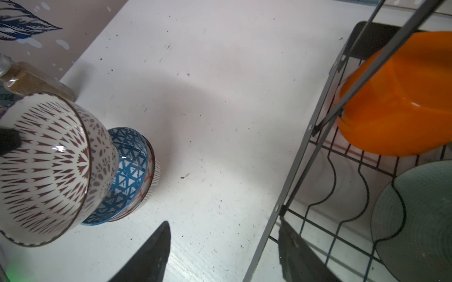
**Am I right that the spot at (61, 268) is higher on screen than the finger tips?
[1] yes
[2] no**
[2]

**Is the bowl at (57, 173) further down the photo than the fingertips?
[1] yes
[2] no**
[2]

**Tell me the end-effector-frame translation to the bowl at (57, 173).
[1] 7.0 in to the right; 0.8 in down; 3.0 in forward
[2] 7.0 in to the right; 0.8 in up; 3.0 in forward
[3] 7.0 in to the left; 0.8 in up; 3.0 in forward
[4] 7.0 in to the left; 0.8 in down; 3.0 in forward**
[4]

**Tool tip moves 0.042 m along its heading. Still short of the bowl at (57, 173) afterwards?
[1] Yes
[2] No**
[1]

